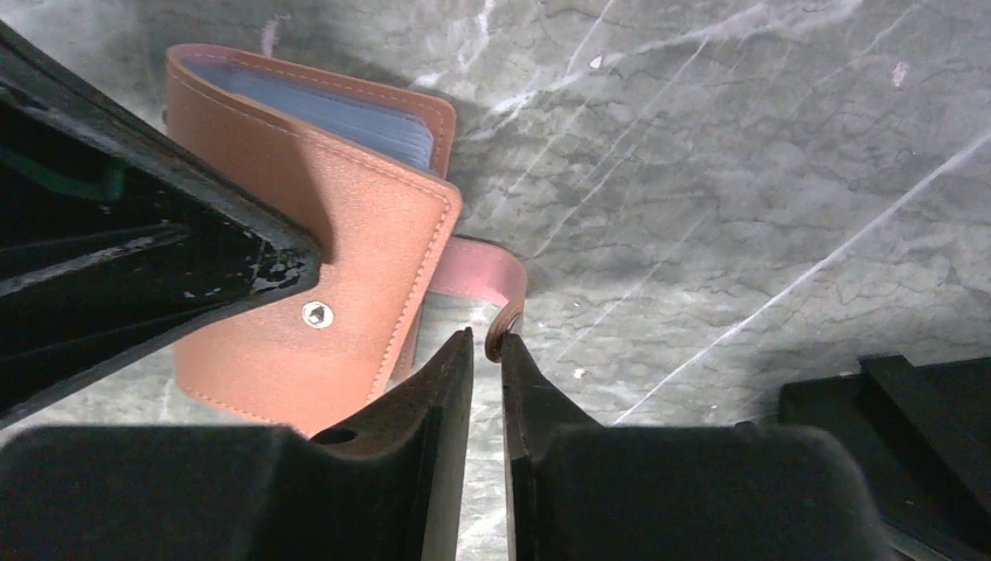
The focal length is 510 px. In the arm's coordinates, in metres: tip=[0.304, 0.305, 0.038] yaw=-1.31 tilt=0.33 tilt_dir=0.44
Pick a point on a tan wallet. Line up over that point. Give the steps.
Tan wallet: pixel (332, 143)
Going straight down, the gripper lands at: (492, 294)
Error right in the picture ≈ -0.035 m
Error up in the picture ≈ 0.059 m
Picture right, in the arm's axes = (cos(yaw), sin(yaw)) = (cos(-1.31), sin(-1.31)) = (0.258, -0.966)
Picture up, in the arm's axes = (-sin(yaw), cos(yaw)) = (0.966, 0.258)
Move = error right * picture right + error up * picture up = -0.035 * (0.258, -0.966) + 0.059 * (0.966, 0.258) = (0.048, 0.049) m
New position = tip + move = (0.304, 0.305) + (0.048, 0.049) = (0.352, 0.354) m
Distance to move = sqrt(0.048^2 + 0.049^2) = 0.069 m
Lined up already (within 0.02 m)? 0.069 >= 0.02, so no
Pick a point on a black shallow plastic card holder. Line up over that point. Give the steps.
Black shallow plastic card holder: pixel (146, 250)
Going straight down, the gripper lands at: (492, 294)
Error right in the picture ≈ -0.062 m
Error up in the picture ≈ 0.049 m
Picture right, in the arm's axes = (cos(yaw), sin(yaw)) = (cos(-1.31), sin(-1.31)) = (0.258, -0.966)
Picture up, in the arm's axes = (-sin(yaw), cos(yaw)) = (0.966, 0.258)
Move = error right * picture right + error up * picture up = -0.062 * (0.258, -0.966) + 0.049 * (0.966, 0.258) = (0.031, 0.073) m
New position = tip + move = (0.304, 0.305) + (0.031, 0.073) = (0.335, 0.378) m
Distance to move = sqrt(0.031^2 + 0.073^2) = 0.079 m
Lined up already (within 0.02 m)? 0.079 >= 0.02, so no
